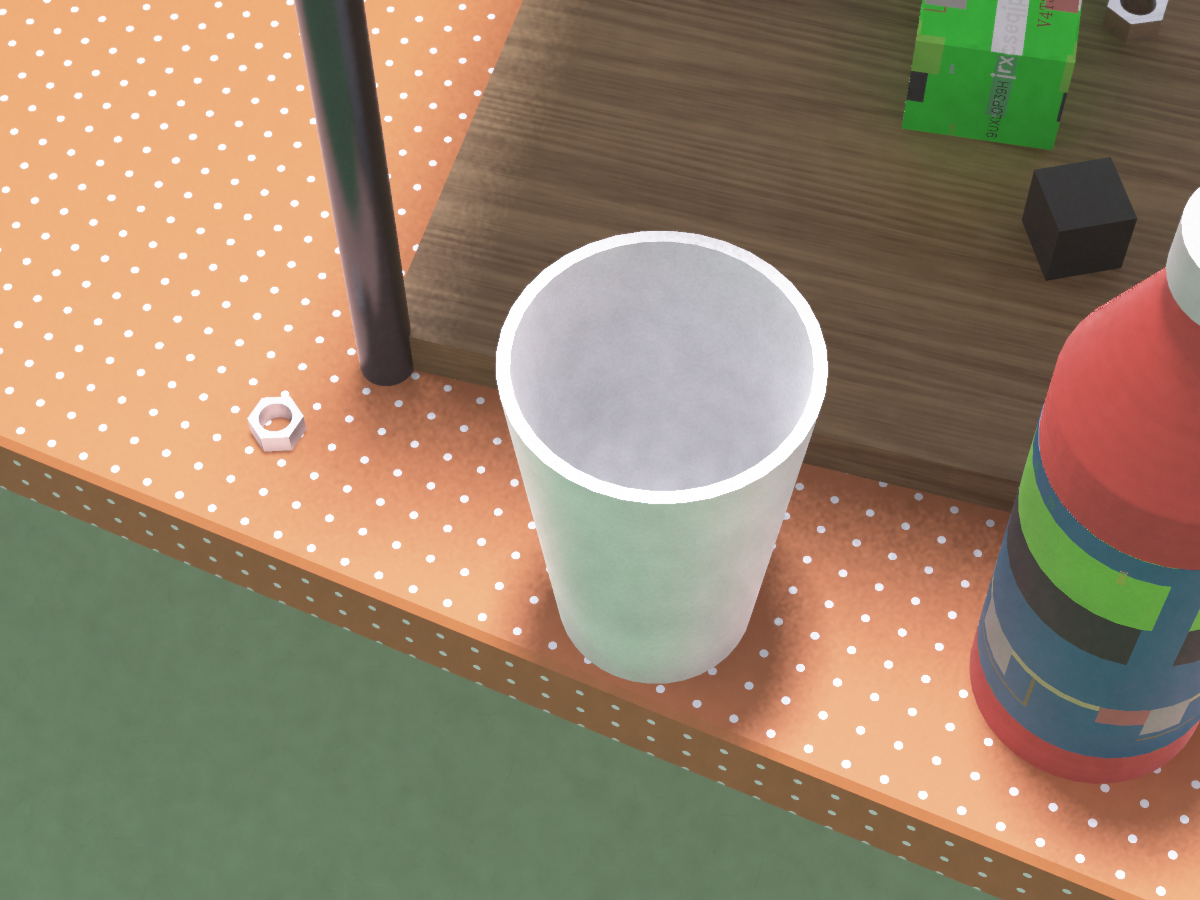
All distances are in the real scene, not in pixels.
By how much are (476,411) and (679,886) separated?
92.2cm

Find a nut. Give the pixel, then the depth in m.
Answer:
(275, 411), 0.572 m

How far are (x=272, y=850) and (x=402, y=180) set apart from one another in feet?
3.032

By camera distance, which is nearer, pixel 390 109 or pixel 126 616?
pixel 390 109

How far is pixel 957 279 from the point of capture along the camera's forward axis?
22.78 inches

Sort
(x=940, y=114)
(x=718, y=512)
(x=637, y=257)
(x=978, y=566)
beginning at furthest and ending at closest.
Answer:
(x=940, y=114), (x=978, y=566), (x=637, y=257), (x=718, y=512)

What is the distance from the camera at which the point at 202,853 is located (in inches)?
57.36

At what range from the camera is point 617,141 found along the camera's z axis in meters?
0.606

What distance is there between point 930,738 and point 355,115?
203 mm

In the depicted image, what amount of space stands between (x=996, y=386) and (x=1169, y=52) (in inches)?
5.20

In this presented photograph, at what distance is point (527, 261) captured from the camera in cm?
58.3

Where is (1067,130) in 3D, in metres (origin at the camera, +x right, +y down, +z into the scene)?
(0.132, -0.090, 0.607)

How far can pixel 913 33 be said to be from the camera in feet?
2.057

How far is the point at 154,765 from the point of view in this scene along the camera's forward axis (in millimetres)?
1492

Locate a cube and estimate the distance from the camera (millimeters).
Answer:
[1078,218], 562 millimeters

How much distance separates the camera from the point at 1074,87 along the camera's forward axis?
0.615 meters

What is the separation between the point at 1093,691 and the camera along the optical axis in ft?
1.567

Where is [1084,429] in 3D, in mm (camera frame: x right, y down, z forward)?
(95, -4, 419)

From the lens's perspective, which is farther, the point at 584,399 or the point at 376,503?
the point at 376,503
